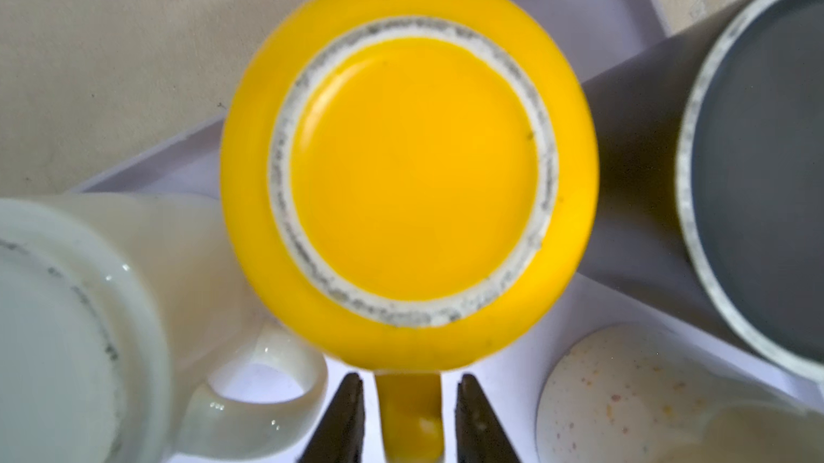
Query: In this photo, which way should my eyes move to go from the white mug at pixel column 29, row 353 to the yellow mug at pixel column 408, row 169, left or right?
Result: right
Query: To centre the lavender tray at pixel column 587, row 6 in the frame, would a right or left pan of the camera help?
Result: right
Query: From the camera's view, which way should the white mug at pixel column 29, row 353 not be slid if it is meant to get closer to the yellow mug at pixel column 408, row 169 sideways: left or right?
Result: left
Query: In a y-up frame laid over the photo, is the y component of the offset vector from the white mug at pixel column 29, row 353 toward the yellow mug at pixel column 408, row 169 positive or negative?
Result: positive
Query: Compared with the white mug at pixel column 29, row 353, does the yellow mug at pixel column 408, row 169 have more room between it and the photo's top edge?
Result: no
